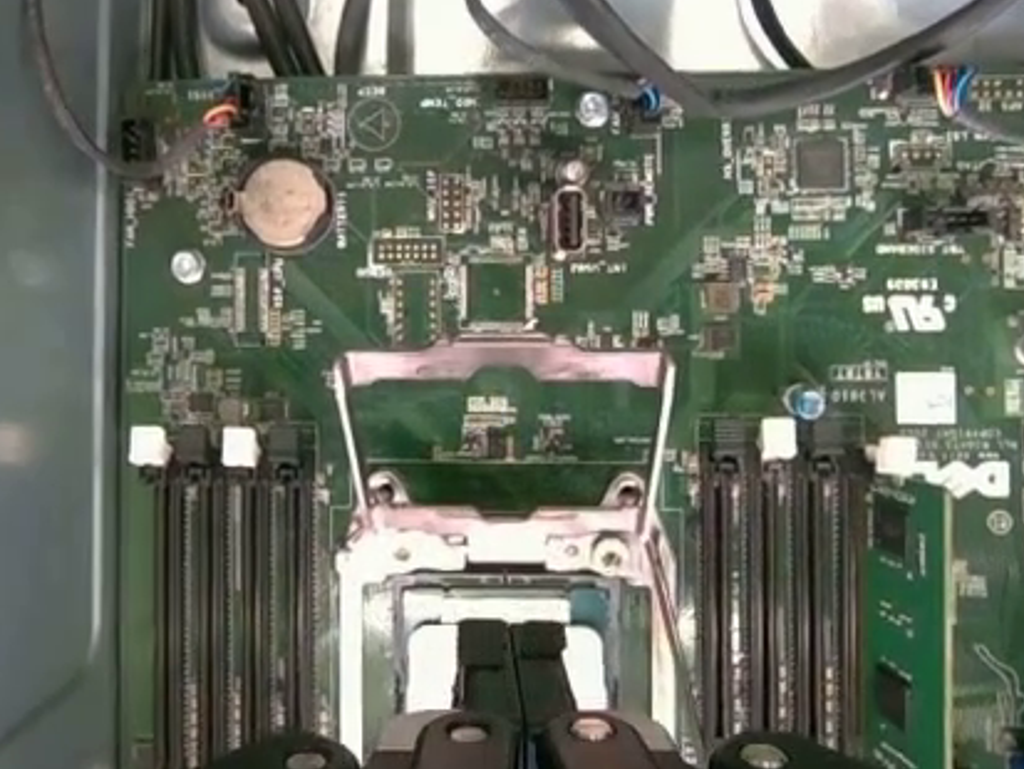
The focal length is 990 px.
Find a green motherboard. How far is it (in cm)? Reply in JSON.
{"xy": [784, 296], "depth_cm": 22.3}
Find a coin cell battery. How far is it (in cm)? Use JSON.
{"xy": [281, 199], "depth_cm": 22.4}
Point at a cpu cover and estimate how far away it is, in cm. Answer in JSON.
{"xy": [422, 365], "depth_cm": 22.4}
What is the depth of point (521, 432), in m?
0.225
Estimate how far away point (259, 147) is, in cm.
23.1
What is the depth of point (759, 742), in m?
0.108
